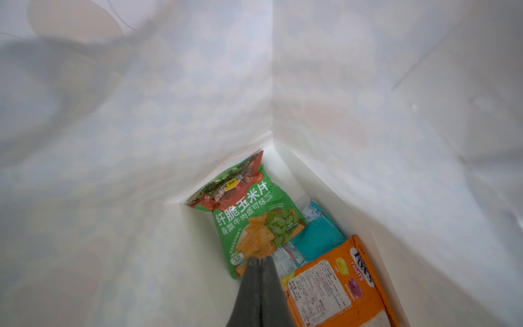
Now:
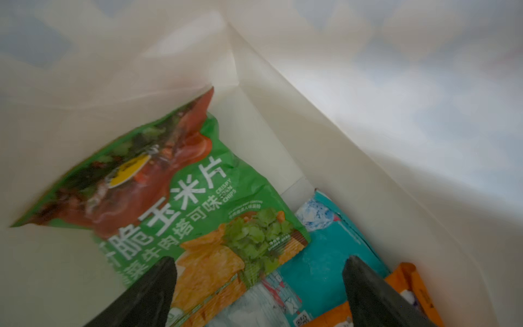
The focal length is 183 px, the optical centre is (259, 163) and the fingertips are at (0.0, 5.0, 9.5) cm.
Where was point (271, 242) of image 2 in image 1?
[288, 225]
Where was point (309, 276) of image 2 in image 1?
[307, 243]
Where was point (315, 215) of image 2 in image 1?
[311, 213]
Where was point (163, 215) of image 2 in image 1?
[243, 204]
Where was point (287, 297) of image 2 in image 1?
[297, 256]
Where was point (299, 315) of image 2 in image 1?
[303, 263]
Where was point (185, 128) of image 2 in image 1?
[253, 168]
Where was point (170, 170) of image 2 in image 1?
[248, 185]
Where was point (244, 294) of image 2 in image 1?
[274, 252]
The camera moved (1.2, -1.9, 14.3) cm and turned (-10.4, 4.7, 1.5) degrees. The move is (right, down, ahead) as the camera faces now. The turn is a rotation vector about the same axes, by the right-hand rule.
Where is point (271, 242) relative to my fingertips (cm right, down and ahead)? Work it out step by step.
Match in image 1: (288, 225)
Lens distortion: small
Without the rotation = (288, 225) rotated by (10.4, -4.7, -1.5) degrees = (273, 189)
Shift in y = 189 - 242 = -53 px
Pixels from centre = 189 - 163 = 26 px
Depth = (focal length * move down - pixels from centre * move ahead) / shift = (183 * (-1.9) - 26 * 14.3) / (-53) = (-347.7 - 371.8) / (-53) = -719.5 / (-53) = 13.6 cm
Right of the camera ≈ 0.9 cm
Down from the camera ≈ 5.5 cm
Offset = (right, down, depth) - fingertips = (0.9, 5.5, 13.6) - (0.0, 5.0, 9.5) = (0.9, 0.5, 4.1) cm
Between the fingers? no
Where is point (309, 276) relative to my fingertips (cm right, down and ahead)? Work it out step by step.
Match in image 1: (307, 243)
Lens distortion: small
Without the rotation = (307, 243) rotated by (10.4, -4.7, -1.5) degrees = (290, 204)
Shift in y = 204 - 276 = -72 px
Pixels from centre = 204 - 163 = 41 px
Depth = (focal length * move down - pixels from centre * move ahead) / shift = (183 * (-1.9) - 41 * 14.3) / (-72) = (-347.7 - 586.3) / (-72) = -934 / (-72) = 13.0 cm
Right of the camera ≈ 3.5 cm
Down from the camera ≈ 7.6 cm
Offset = (right, down, depth) - fingertips = (3.5, 7.6, 13.0) - (0.0, 5.0, 9.5) = (3.5, 2.6, 3.5) cm
Between the fingers? no
